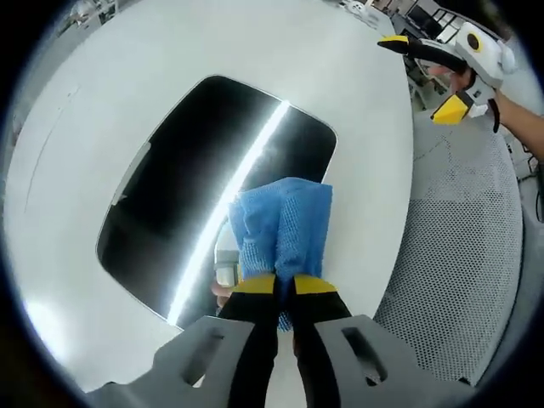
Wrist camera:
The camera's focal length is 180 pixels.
How far does the camera sit from the surface at (296, 228) in centimetres? No need to be exact.
11
How far does the camera sit from the surface at (313, 178) in centimetres? No need to be exact.
16
How far does the camera sit from the surface at (276, 213) in centimetres? No need to be exact.
12
How far does the camera sit from the surface at (318, 59) in centimetres? No need to be exact.
20
How far does the camera sit from the surface at (182, 246) in centimetres? No need to be exact.
13
How far does the camera sit from the surface at (304, 98) in centimetres? No need to be exact.
18
